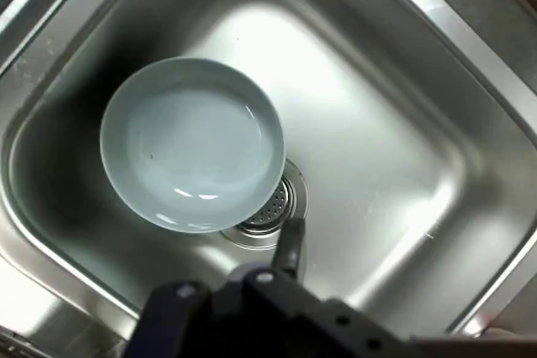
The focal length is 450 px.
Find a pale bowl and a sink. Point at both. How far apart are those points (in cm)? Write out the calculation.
Pale bowl: at (194, 145), depth ≈ 51.7 cm
Sink: at (377, 145), depth ≈ 55.1 cm
Offset in the image plane ≈ 21.5 cm
Depth offset = 55.1 − 51.7 = 3.4 cm
Distance = √(offset in the image plane² + depth offset²) = √(21.5² + 3.4²) = 21.8 cm
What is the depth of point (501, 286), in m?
0.443
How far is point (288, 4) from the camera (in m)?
0.501
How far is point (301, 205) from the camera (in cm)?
55.2
